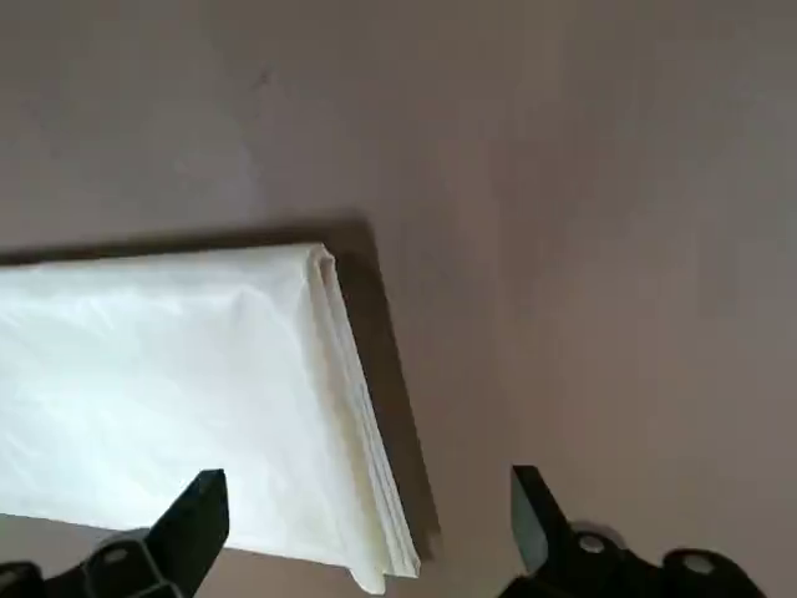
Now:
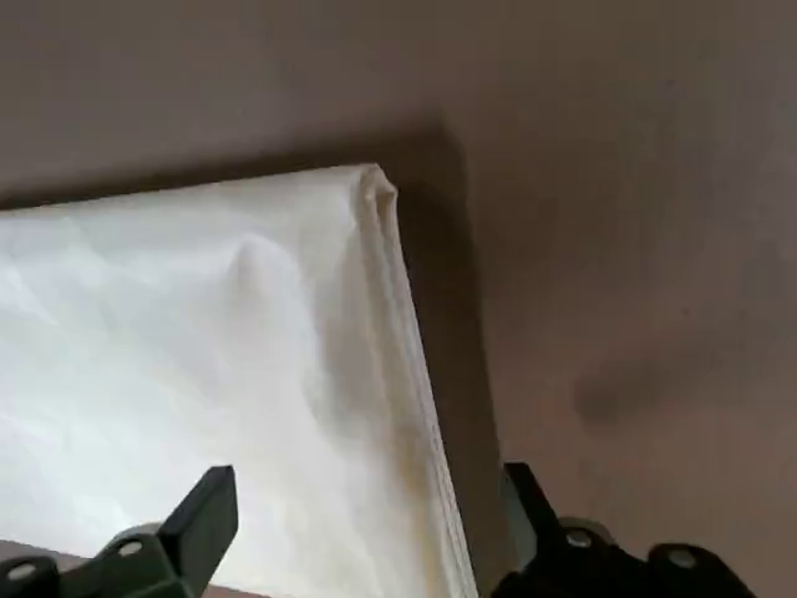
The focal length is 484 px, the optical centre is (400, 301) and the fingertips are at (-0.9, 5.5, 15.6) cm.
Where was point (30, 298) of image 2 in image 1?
[84, 320]
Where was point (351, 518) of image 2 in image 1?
[316, 476]
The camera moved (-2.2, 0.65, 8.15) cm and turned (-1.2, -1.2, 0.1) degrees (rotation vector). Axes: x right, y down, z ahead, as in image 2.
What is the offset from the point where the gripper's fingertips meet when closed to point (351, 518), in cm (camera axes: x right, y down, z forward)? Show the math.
In image 1: (316, 476)
Lens distortion: small
Corrected for the turn = (316, 476) rotated by (1.2, 1.2, -0.1) degrees = (327, 464)
Disparity in y = 464 − 518 = -54 px
Pixels from centre = 464 − 301 = 163 px
Depth = (focal length × move down − pixels from centre × move ahead) / disparity = (484 × 0.65 − 163 × 8.15) / (-54) = (314.6 − 1328.45) / (-54) = -1013.85 / (-54) = 18.8 cm
Right of the camera = (x − centre x) × depth / focal length = (351 − 400) × 18.8 / 484 = -1.9 cm
Down from the camera = (y − centre y) × depth / focal length = (518 − 301) × 18.8 / 484 = 8.4 cm
From the fingertips = (right, down, depth) − fingertips = (-1.9, 8.4, 18.8) − (-0.9, 5.5, 15.6) = (-1.0, 2.9, 3.2) cm
Between the fingers? no
